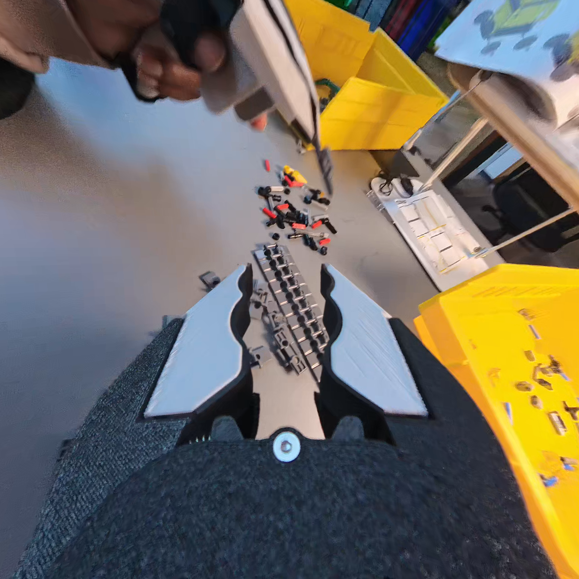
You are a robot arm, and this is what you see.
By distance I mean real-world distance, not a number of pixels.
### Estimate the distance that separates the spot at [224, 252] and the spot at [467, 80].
335 mm.

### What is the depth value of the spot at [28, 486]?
118 mm.

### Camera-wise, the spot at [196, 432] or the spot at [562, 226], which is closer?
The spot at [196, 432].

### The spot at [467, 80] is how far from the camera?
275 mm.

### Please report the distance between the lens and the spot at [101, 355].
153 mm.

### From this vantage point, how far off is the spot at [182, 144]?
264 mm.

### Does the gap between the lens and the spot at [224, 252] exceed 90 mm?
Yep.

